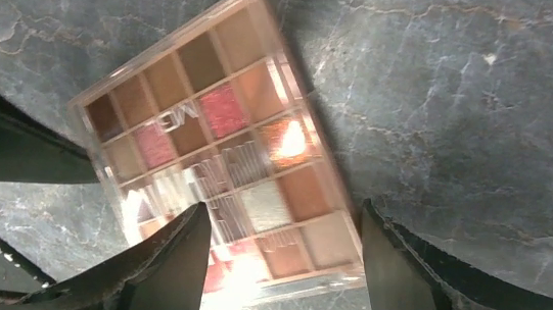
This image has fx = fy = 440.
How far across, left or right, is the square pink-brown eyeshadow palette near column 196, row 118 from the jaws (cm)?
left: 3.3
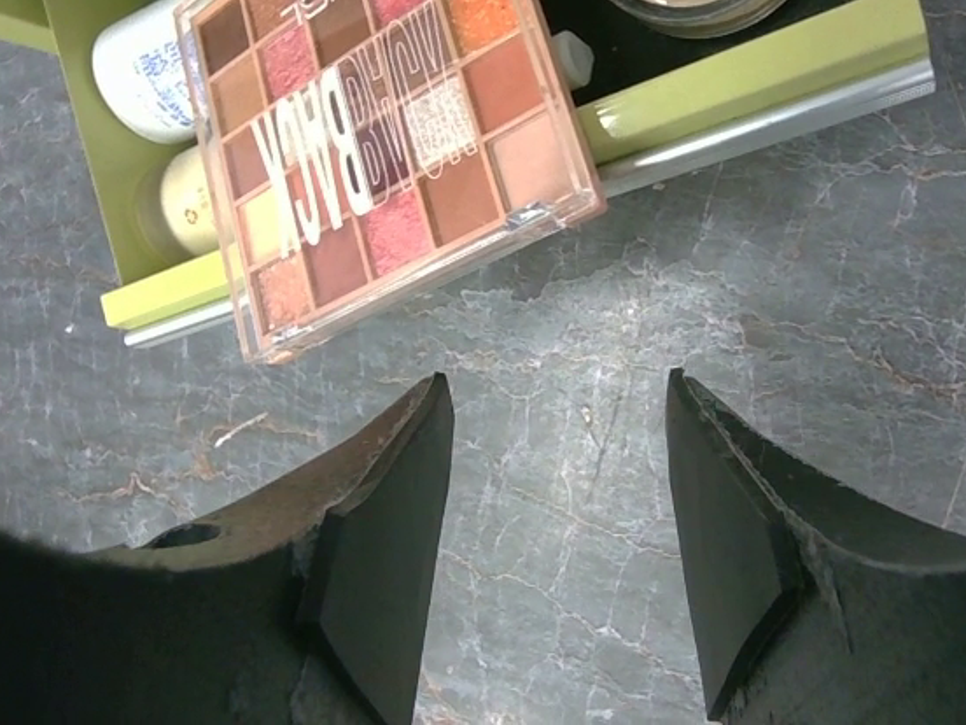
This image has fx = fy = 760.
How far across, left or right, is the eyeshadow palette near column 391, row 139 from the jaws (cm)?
left: 3.9
